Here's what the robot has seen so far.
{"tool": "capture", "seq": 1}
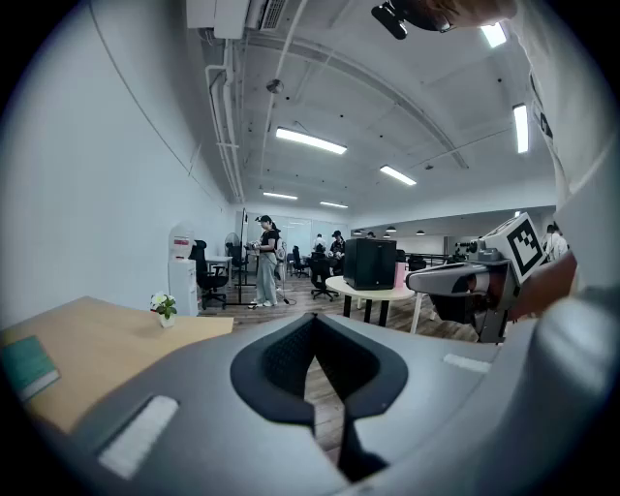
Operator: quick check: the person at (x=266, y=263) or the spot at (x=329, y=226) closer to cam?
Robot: The person at (x=266, y=263)
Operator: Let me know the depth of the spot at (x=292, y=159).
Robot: Approximately 3.73 m
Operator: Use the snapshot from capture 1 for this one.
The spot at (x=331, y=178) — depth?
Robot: Approximately 4.66 m
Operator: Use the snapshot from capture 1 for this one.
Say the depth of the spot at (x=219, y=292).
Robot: Approximately 2.52 m
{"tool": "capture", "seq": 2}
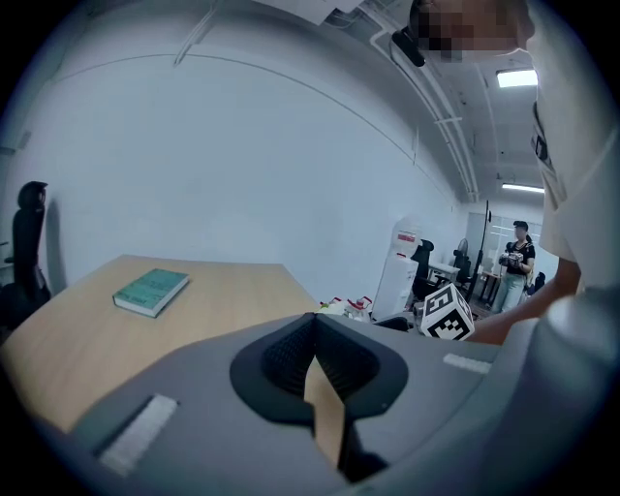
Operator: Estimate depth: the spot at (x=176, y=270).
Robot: Approximately 0.53 m
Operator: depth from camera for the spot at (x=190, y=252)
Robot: Approximately 0.69 m
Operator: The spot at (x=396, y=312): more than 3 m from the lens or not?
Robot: No
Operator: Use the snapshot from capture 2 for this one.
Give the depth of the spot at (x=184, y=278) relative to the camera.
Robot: Approximately 0.44 m
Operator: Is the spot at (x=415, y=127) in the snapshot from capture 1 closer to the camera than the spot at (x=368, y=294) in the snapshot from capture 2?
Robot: No
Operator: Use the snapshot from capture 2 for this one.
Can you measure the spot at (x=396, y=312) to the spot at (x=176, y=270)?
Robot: Approximately 1.99 m
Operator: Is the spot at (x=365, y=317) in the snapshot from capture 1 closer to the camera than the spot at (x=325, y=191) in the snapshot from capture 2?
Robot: No
